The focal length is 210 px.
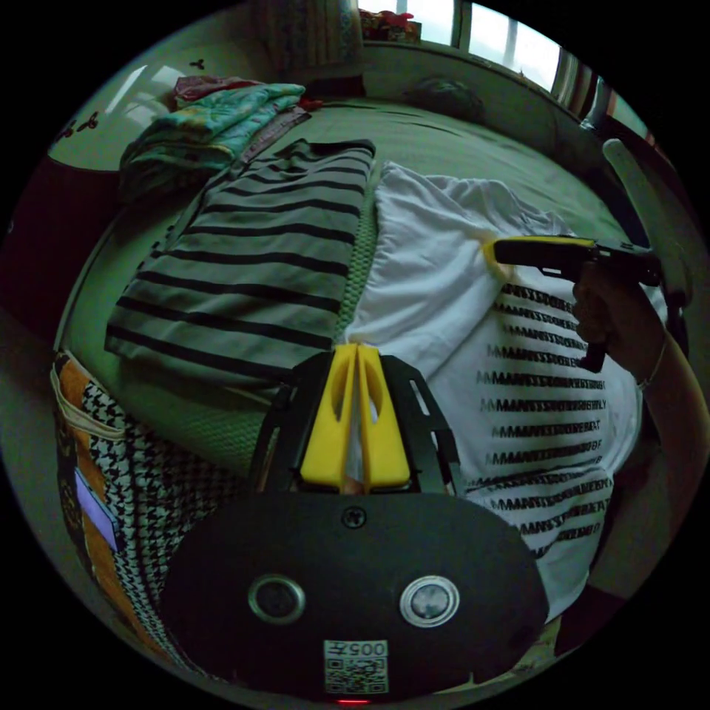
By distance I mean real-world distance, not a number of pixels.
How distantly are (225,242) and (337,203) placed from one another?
0.14m

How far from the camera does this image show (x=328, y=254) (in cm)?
20.3

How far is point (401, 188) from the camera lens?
0.734 feet

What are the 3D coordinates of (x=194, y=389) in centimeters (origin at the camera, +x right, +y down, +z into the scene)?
(-18.6, 3.2, 19.1)

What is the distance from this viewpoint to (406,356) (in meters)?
0.19

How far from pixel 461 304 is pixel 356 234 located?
5.74 inches

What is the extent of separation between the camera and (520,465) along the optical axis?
179 millimetres

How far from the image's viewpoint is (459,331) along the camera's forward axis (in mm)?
201

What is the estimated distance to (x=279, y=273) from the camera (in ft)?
0.63

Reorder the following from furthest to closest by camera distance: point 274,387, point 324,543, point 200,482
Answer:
1. point 200,482
2. point 274,387
3. point 324,543

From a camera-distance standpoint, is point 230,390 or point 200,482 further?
point 200,482

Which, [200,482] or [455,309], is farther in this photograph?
[200,482]

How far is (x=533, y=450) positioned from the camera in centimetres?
17.9

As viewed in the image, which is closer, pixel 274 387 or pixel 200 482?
pixel 274 387

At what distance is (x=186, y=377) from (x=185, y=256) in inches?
6.11

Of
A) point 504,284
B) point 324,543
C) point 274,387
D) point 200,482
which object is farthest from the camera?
point 200,482

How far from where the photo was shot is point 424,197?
22.5 cm

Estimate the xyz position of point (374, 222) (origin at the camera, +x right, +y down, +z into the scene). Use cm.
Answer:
(2.1, -17.3, 22.5)

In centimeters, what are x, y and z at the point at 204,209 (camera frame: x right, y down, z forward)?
(-22.1, -21.8, 20.0)

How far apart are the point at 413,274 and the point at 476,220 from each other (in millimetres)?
160

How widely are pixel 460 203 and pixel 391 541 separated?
1.206 ft

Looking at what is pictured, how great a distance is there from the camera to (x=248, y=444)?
0.19 meters

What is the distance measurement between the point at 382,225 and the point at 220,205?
0.747ft
